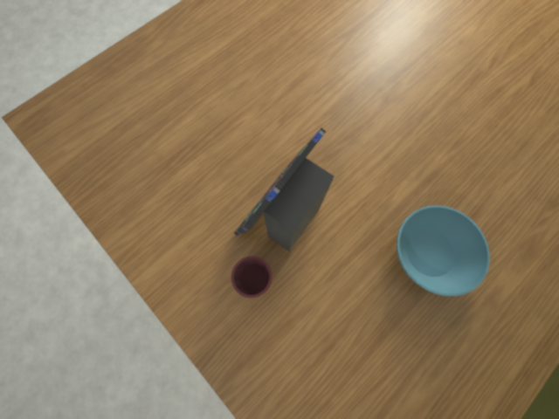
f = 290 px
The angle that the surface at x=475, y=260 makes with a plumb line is 33 degrees.
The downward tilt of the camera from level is 73 degrees.
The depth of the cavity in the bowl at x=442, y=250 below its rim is 3.8 centimetres.
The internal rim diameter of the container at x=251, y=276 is 5.1 centimetres.
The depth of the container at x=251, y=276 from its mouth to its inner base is 5.0 centimetres.
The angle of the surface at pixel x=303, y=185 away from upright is 90 degrees.
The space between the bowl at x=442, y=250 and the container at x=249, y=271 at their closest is 19.4 centimetres.
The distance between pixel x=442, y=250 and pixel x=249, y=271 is 32.0 centimetres.
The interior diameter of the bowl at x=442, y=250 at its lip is 13.2 centimetres.
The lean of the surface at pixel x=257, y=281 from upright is 90 degrees.
